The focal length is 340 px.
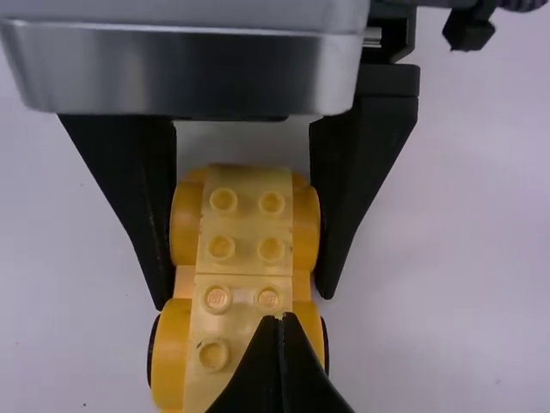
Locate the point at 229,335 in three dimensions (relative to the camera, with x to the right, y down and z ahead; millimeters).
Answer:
(-14, 37, 99)

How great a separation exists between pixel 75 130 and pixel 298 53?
0.06 m

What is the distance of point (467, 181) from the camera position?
167mm

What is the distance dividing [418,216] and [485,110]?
0.261 ft

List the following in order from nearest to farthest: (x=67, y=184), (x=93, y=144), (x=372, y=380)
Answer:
(x=93, y=144) → (x=372, y=380) → (x=67, y=184)

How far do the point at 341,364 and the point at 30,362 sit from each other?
0.12 m

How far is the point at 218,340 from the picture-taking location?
9.7 cm

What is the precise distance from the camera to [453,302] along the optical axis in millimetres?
144

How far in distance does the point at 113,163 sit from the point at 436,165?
0.15m

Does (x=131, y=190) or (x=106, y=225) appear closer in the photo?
(x=131, y=190)

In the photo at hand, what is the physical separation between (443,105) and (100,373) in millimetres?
206

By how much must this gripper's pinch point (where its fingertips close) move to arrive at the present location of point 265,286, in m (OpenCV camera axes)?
(-0.004, -0.012, 0.009)

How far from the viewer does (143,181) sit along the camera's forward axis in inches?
3.83

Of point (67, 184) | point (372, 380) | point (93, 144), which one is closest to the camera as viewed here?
point (93, 144)

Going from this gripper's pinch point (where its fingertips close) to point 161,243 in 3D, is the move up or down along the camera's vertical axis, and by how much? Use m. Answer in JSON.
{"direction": "up", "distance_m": 0.024}

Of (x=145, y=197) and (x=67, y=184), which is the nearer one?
(x=145, y=197)

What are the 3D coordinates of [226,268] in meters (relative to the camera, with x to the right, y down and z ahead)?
(-0.015, 0.018, 0.105)

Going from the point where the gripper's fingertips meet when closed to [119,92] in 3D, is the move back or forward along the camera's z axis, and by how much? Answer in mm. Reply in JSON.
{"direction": "back", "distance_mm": 37}

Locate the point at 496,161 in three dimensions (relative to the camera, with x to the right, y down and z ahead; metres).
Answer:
(0.113, -0.025, 0.172)

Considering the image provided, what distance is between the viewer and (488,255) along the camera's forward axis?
153 millimetres

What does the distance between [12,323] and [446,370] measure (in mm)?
173

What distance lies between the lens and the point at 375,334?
13.8cm

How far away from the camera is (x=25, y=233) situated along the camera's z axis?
0.476ft

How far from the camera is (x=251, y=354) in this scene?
2.75 inches

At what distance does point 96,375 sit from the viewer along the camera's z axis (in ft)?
0.41

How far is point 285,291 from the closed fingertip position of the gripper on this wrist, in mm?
14

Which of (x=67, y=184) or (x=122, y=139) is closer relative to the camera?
(x=122, y=139)
